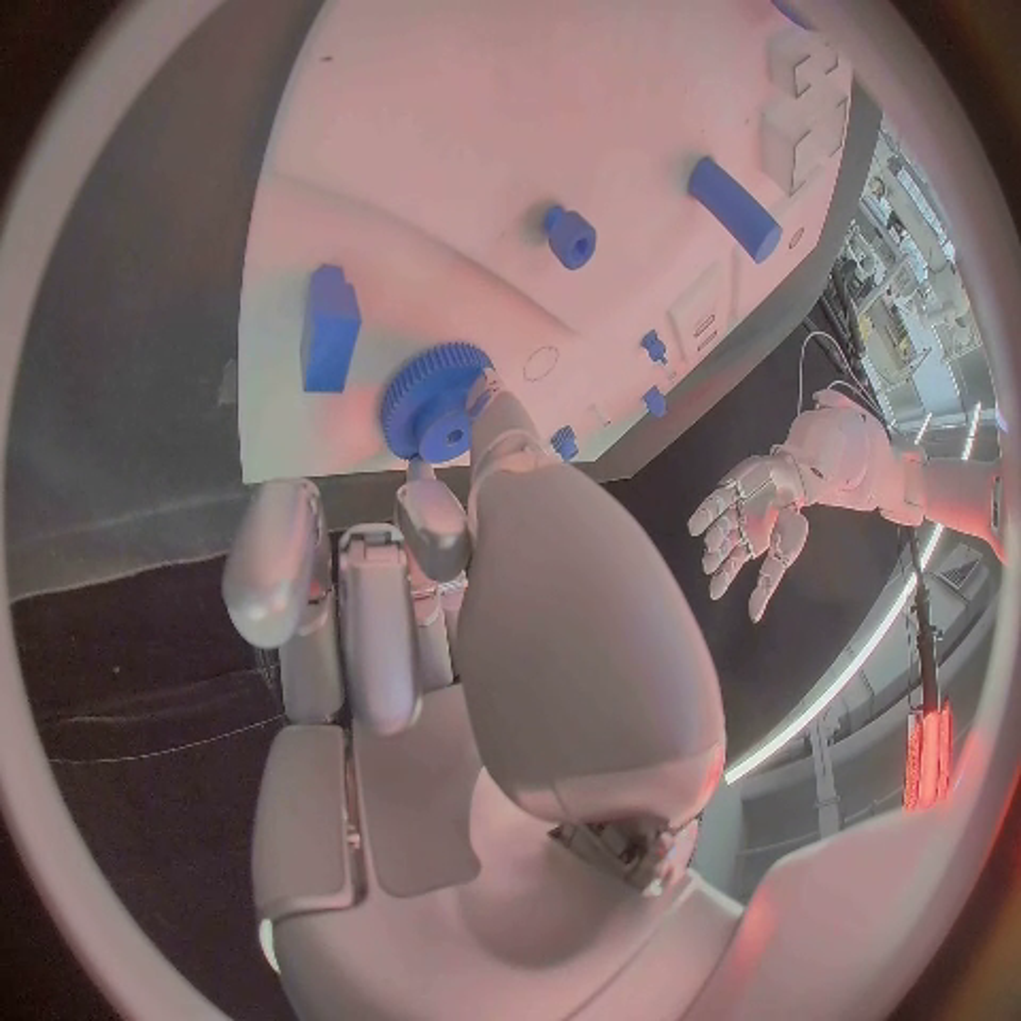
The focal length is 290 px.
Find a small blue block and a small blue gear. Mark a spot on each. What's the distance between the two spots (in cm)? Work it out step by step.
Small blue block: at (330, 313), depth ≈ 5.8 cm
Small blue gear: at (424, 413), depth ≈ 12.0 cm
Gap in the image plane ≈ 1.1 cm
Depth gap = 12.0 − 5.8 = 6.2 cm
Distance = √(gap in the image plane² + depth gap²) = √(1.1² + 6.2²) = 6.3 cm
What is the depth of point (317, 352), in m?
0.062
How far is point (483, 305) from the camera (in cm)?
10.9
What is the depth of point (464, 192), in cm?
6.2
